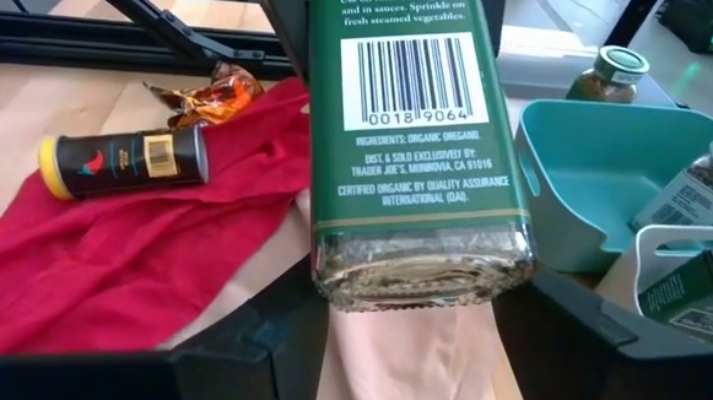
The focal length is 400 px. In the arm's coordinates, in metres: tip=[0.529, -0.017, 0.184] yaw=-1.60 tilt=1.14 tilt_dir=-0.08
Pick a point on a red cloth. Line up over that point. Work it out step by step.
Red cloth: pixel (104, 269)
Spot straight below the gripper: (411, 269)
Error right in the image: about -0.173 m
Error up in the image: about 0.089 m
Image right, in the arm's axes = (cos(yaw), sin(yaw)) = (cos(-1.60), sin(-1.60)) = (-0.029, -1.000)
Image up, in the arm's axes = (-sin(yaw), cos(yaw)) = (1.000, -0.029)
Move = error right * image right + error up * image up = -0.173 * (-0.029, -1.000) + 0.089 * (1.000, -0.029) = (0.094, 0.170) m
Goal = tip + move = (0.529, -0.017) + (0.094, 0.170) = (0.623, 0.153) m
Distance to move = sqrt(0.094^2 + 0.170^2) = 0.194 m
Lined up already (within 0.02 m)? 0.194 >= 0.02, so no
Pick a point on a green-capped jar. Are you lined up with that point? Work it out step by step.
Green-capped jar: pixel (606, 82)
Spot straight below the gripper: (411, 269)
Error right in the image: about 0.207 m
Error up in the image: about 0.261 m
Image right, in the arm's axes = (cos(yaw), sin(yaw)) = (cos(-1.60), sin(-1.60)) = (-0.029, -1.000)
Image up, in the arm's axes = (-sin(yaw), cos(yaw)) = (1.000, -0.029)
Move = error right * image right + error up * image up = 0.207 * (-0.029, -1.000) + 0.261 * (1.000, -0.029) = (0.255, -0.215) m
Goal = tip + move = (0.529, -0.017) + (0.255, -0.215) = (0.784, -0.232) m
Distance to move = sqrt(0.255^2 + (-0.215)^2) = 0.334 m
Lined up (within 0.02 m)? 0.334 >= 0.02, so no
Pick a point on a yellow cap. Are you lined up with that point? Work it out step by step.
Yellow cap: pixel (47, 151)
Spot straight below the gripper: (411, 269)
Error right in the image: about -0.233 m
Error up in the image: about 0.161 m
Image right, in the arm's axes = (cos(yaw), sin(yaw)) = (cos(-1.60), sin(-1.60)) = (-0.029, -1.000)
Image up, in the arm's axes = (-sin(yaw), cos(yaw)) = (1.000, -0.029)
Move = error right * image right + error up * image up = -0.233 * (-0.029, -1.000) + 0.161 * (1.000, -0.029) = (0.168, 0.228) m
Goal = tip + move = (0.529, -0.017) + (0.168, 0.228) = (0.697, 0.211) m
Distance to move = sqrt(0.168^2 + 0.228^2) = 0.283 m
Lined up (within 0.02 m)? 0.283 >= 0.02, so no
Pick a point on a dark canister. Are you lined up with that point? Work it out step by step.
Dark canister: pixel (98, 165)
Spot straight below the gripper: (411, 269)
Error right in the image: about -0.197 m
Error up in the image: about 0.156 m
Image right, in the arm's axes = (cos(yaw), sin(yaw)) = (cos(-1.60), sin(-1.60)) = (-0.029, -1.000)
Image up, in the arm's axes = (-sin(yaw), cos(yaw)) = (1.000, -0.029)
Move = error right * image right + error up * image up = -0.197 * (-0.029, -1.000) + 0.156 * (1.000, -0.029) = (0.162, 0.192) m
Goal = tip + move = (0.529, -0.017) + (0.162, 0.192) = (0.691, 0.175) m
Distance to move = sqrt(0.162^2 + 0.192^2) = 0.251 m
Lined up (within 0.02 m)? 0.251 >= 0.02, so no
